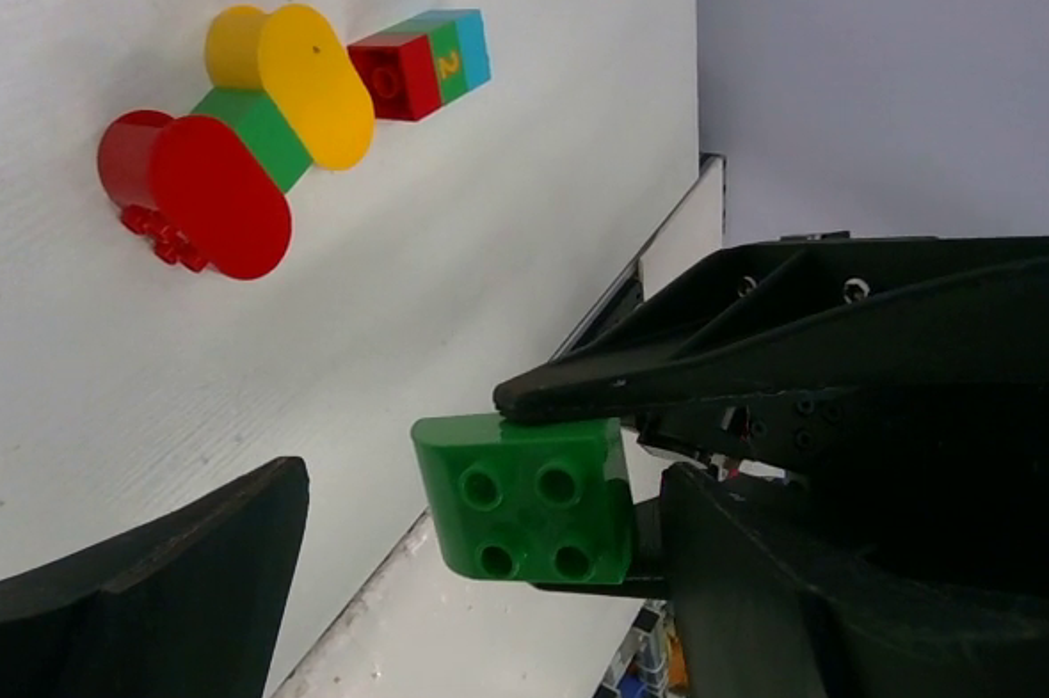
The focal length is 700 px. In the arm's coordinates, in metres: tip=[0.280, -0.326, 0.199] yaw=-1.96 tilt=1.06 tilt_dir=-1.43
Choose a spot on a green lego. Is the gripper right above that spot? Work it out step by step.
Green lego: at (530, 503)
Going straight down, the gripper lands at: (479, 473)
Offset right in the image ≈ -0.007 m (measured in the arm's xy plane; from this camera angle, the point appears right of the landing spot)
Offset up in the image ≈ 0.001 m
Image right, in the arm's axes = (cos(yaw), sin(yaw)) = (cos(-1.96), sin(-1.96)) = (-0.379, -0.925)
Image up, in the arm's axes = (-sin(yaw), cos(yaw)) = (0.925, -0.379)
Move = offset right · image right + offset up · image up = -0.007 · (-0.379, -0.925) + 0.001 · (0.925, -0.379) = (0.004, 0.006) m
New position = tip + move = (0.280, -0.326) + (0.004, 0.006) = (0.284, -0.320) m
Length of the move = √(0.004² + 0.006²) = 0.007 m
Lined up (within 0.02 m)? 0.007 < 0.02, so yes
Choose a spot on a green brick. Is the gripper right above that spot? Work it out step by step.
Green brick: at (249, 112)
Going straight down, the gripper lands at: (479, 473)
Offset right in the image ≈ 0.060 m (measured in the arm's xy plane; from this camera angle, the point appears left of the landing spot)
Offset up in the image ≈ 0.068 m
Image right, in the arm's axes = (cos(yaw), sin(yaw)) = (cos(-1.96), sin(-1.96)) = (-0.379, -0.925)
Image up, in the arm's axes = (-sin(yaw), cos(yaw)) = (0.925, -0.379)
Move = offset right · image right + offset up · image up = 0.060 · (-0.379, -0.925) + 0.068 · (0.925, -0.379) = (0.040, -0.081) m
New position = tip + move = (0.280, -0.326) + (0.040, -0.081) = (0.320, -0.407) m
Length of the move = √(0.040² + (-0.081)²) = 0.090 m
Lined up (within 0.02 m)? 0.090 ≥ 0.02, so no
